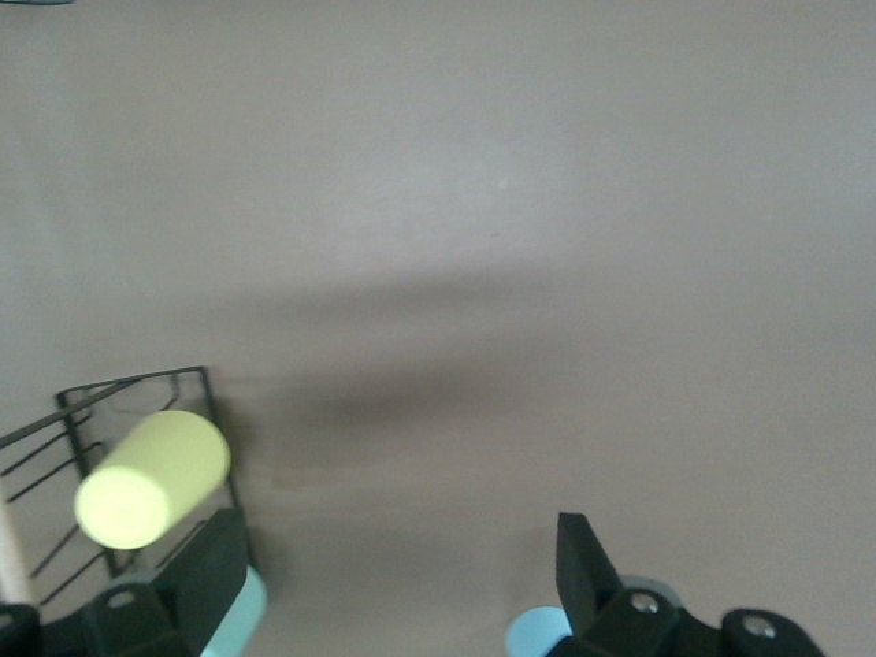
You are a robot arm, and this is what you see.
The estimated width of the yellow cup is 0.067 m.
The estimated length of the yellow cup is 0.110 m.
The distance from the camera to the yellow cup comes out to 0.332 m.
